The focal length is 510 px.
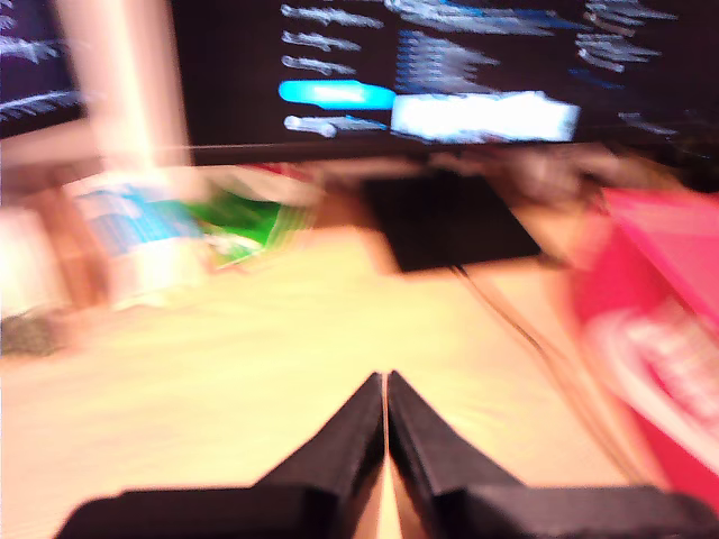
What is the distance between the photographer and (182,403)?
1.243 feet

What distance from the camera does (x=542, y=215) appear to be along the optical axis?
621 millimetres

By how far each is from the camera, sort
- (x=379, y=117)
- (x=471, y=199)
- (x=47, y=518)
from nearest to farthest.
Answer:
1. (x=47, y=518)
2. (x=379, y=117)
3. (x=471, y=199)

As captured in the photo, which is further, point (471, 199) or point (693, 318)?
point (471, 199)

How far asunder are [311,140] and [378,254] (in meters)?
0.151

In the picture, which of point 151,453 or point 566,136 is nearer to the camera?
point 151,453

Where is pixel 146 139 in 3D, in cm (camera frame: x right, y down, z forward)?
(-22.5, -14.0, 50.9)

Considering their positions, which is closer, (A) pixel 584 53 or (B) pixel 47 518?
(B) pixel 47 518

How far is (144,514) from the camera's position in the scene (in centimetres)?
5.5

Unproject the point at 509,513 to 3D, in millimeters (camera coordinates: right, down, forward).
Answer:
(14, 25, 54)

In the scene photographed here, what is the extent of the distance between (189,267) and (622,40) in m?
0.424

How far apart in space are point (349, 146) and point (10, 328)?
0.297 metres

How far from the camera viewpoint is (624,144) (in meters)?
0.497

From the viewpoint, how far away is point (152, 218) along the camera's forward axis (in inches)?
18.27

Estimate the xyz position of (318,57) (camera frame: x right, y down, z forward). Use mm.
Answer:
(-41, -171, 391)

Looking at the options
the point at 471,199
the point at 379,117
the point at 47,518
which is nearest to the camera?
the point at 47,518

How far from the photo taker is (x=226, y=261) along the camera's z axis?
1.661 feet

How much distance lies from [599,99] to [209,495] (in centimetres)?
49.9

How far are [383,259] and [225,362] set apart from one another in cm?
19.7

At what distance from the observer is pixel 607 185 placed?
0.679 meters

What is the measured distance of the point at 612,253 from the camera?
432mm

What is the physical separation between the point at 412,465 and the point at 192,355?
0.360m

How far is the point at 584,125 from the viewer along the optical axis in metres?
0.474
